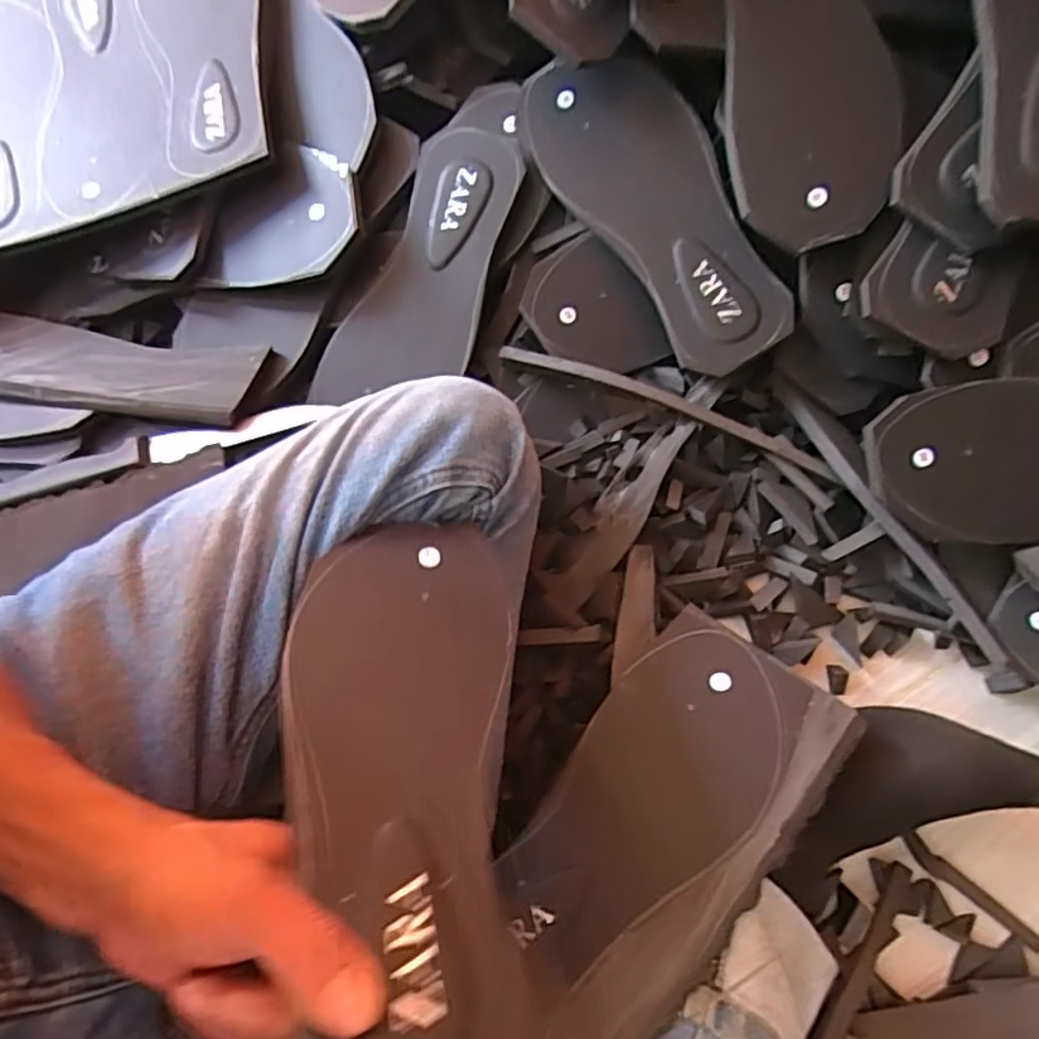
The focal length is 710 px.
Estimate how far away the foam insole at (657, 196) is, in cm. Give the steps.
Opposite edges: (561, 64), (757, 356)
Real size ≈ 23.9 cm
Size in pixels = √((757 - 561)² + (356 - 64)²) = 352 px
Depth = focal length × real size / size in pixels = 710 × 23.9 / 352 = 48.2 cm
